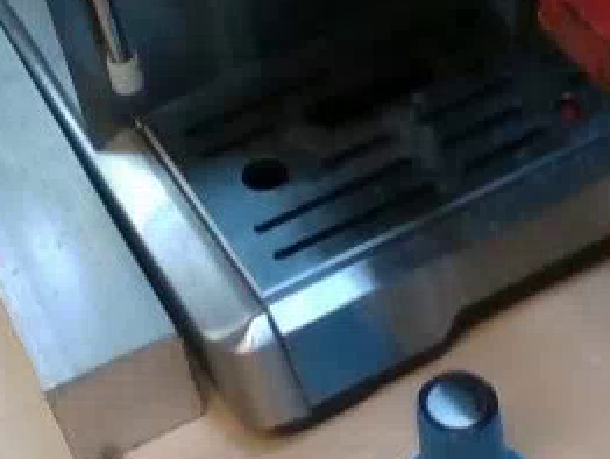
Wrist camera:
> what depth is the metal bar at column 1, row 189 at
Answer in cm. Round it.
56
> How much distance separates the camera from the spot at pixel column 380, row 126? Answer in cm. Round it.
55
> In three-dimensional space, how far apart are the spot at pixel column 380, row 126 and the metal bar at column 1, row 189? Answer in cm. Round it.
15
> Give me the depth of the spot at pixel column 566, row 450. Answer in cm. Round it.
51
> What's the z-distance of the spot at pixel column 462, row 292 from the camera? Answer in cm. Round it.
52
